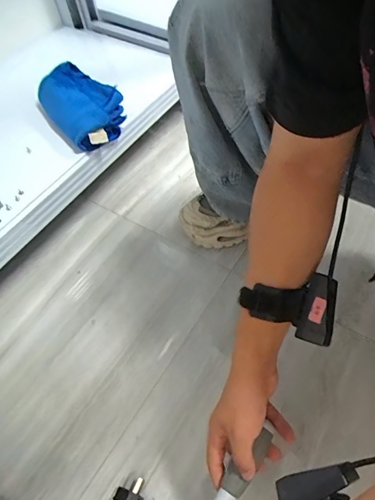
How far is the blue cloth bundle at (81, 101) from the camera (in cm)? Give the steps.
Opposite edges: (56, 66), (116, 139)
Physical size ≈ 17.5 cm
Size in pixels = √((116 - 56)² + (139 - 66)²) = 94 px
Focal length ≈ 370 px
Depth = focal length · physical size / size in pixels = 370 · 17.5 / 94 = 68.9 cm
